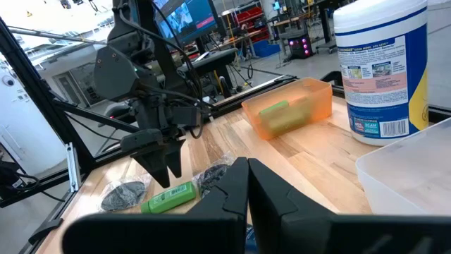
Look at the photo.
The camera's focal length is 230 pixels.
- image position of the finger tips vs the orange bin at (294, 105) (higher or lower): lower
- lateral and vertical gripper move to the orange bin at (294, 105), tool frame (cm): 13.2 right, then 6.7 down
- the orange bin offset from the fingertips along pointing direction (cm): 36.5
